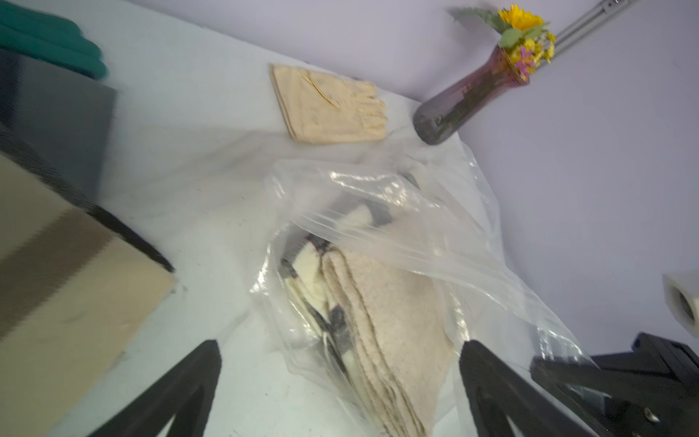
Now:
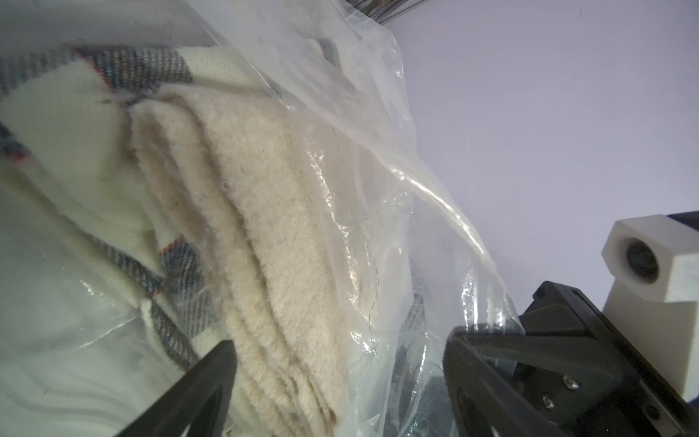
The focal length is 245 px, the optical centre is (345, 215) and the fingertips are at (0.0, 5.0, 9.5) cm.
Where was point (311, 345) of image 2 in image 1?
[402, 371]
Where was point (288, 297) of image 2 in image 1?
[386, 338]
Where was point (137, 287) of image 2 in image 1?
[320, 327]
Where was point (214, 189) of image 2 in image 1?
[350, 283]
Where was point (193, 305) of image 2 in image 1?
[342, 337]
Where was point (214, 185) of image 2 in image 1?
[350, 281]
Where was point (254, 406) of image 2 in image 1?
[372, 401]
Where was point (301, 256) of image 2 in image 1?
[393, 316]
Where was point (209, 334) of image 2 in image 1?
[349, 353]
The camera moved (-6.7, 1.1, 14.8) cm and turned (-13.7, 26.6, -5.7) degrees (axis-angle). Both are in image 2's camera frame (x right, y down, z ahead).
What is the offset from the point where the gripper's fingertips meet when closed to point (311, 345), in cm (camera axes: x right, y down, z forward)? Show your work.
Match in image 1: (402, 371)
Lens distortion: small, but non-square pixels can throw off triangulation
Estimated depth ≈ 17.2 cm
Right of the camera ≈ -2.4 cm
Down from the camera ≈ 8.6 cm
From the fingertips = (right, down, depth) − fingertips = (-2.4, 8.6, 17.2) − (0.0, 5.0, 9.5) = (-2.4, 3.6, 7.7) cm
Would the fingertips close on that exact spot? no
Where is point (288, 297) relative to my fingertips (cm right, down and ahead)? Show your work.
Match in image 1: (386, 338)
Lens distortion: small, but non-square pixels can throw off triangulation
Estimated depth ≈ 15.9 cm
Right of the camera ≈ -3.8 cm
Down from the camera ≈ 5.0 cm
From the fingertips = (right, down, depth) − fingertips = (-3.8, 5.0, 15.9) − (0.0, 5.0, 9.5) = (-3.8, 0.0, 6.4) cm
Would the fingertips close on that exact spot? no
